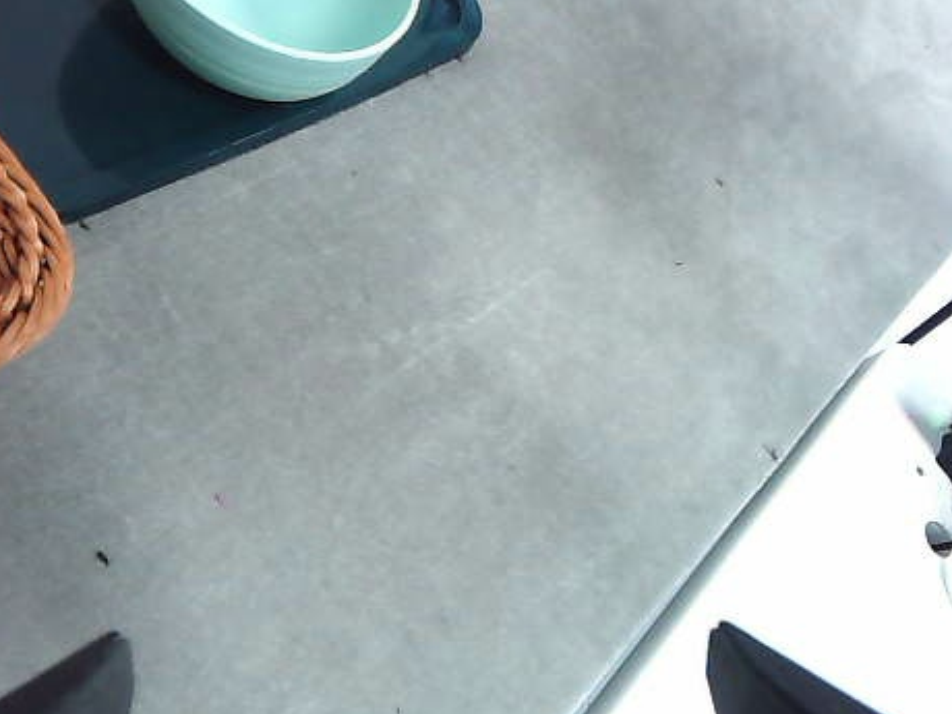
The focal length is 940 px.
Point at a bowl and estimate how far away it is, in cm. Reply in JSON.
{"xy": [276, 13], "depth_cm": 40.8}
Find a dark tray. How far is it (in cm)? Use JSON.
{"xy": [23, 11], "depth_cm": 35.7}
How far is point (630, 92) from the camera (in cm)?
51.7
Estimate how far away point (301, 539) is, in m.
0.335
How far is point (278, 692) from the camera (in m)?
0.312
